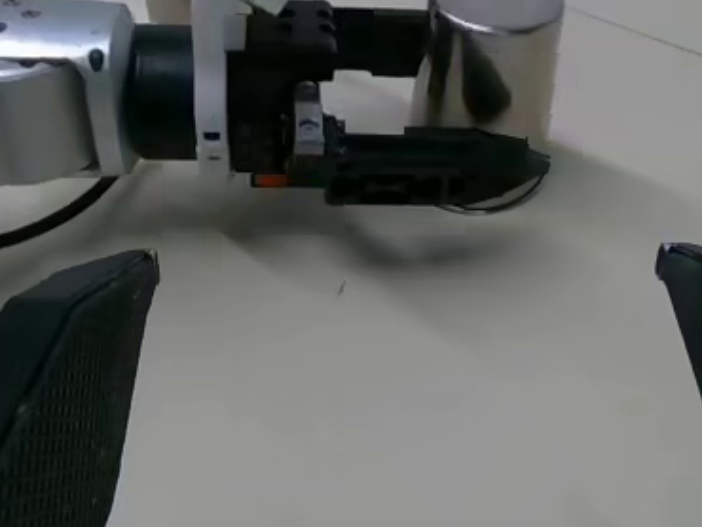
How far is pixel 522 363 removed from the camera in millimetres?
244

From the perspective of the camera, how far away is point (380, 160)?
0.232 m

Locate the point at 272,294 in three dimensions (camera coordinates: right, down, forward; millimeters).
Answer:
(-28, 11, 267)

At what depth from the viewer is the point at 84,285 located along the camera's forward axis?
0.082 meters

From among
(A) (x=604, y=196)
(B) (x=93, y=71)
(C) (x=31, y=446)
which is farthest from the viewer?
(A) (x=604, y=196)

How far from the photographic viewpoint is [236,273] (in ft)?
0.899

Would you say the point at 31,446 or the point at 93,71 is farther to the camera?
the point at 93,71

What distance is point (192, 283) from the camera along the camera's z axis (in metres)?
0.272

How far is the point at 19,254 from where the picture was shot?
28.4 cm

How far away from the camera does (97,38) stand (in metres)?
0.230

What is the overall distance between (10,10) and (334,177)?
120 mm

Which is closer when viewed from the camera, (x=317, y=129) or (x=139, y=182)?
(x=317, y=129)

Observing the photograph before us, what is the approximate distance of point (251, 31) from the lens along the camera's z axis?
0.781ft

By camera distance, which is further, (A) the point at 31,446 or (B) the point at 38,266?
(B) the point at 38,266

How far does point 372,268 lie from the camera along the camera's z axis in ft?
0.901

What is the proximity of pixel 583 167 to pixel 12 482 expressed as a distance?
281 millimetres

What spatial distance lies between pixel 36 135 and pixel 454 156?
134 mm

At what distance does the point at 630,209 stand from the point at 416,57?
0.101 metres

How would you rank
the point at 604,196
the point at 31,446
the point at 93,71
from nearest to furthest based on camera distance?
the point at 31,446 < the point at 93,71 < the point at 604,196

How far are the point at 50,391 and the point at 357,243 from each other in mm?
218

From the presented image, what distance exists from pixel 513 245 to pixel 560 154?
59 mm

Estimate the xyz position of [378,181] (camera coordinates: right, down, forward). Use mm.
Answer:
(9, -26, 238)

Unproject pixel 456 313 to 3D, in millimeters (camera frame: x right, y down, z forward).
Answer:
(36, 17, 259)
